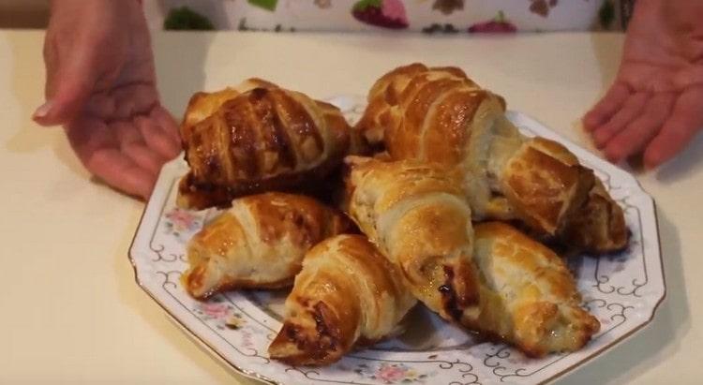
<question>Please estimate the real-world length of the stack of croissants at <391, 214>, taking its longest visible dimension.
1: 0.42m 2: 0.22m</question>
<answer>2</answer>
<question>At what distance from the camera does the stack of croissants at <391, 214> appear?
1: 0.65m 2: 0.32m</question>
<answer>1</answer>
